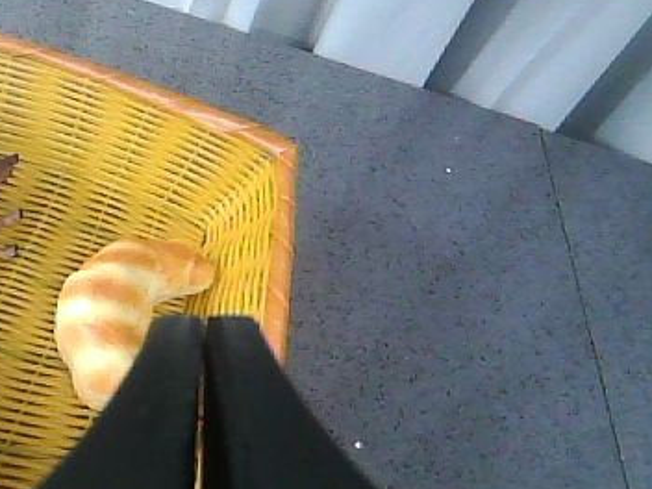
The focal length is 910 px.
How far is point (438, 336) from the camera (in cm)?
57.3
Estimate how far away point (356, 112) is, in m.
0.699
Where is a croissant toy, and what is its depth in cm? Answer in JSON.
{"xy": [108, 297], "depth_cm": 46.0}
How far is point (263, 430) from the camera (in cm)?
8.4
